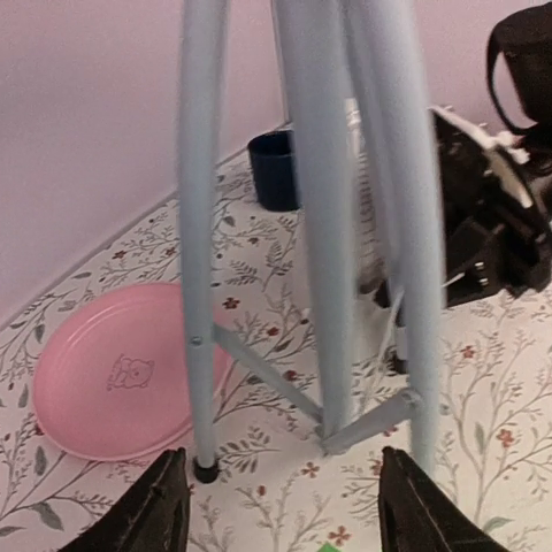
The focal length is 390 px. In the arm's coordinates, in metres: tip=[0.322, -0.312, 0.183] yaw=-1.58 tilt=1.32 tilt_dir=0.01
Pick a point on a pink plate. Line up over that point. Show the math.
Pink plate: at (110, 391)
Spot straight below the gripper: below the picture
Offset right in the picture: about -0.172 m
Offset up in the picture: about 0.138 m
Picture right, in the arm's axes = (cos(yaw), sin(yaw)) = (cos(-1.58), sin(-1.58)) = (-0.009, -1.000)
Picture up, in the arm's axes = (-sin(yaw), cos(yaw)) = (1.000, -0.009)
Move = offset right * picture right + offset up * picture up = -0.172 * (-0.009, -1.000) + 0.138 * (1.000, -0.009) = (0.140, 0.171) m
Goal = tip + move = (0.322, -0.312) + (0.140, 0.171) = (0.462, -0.141) m
Length of the move = sqrt(0.140^2 + 0.171^2) = 0.221 m
Already lined up (within 0.02 m)? 0.221 >= 0.02, so no
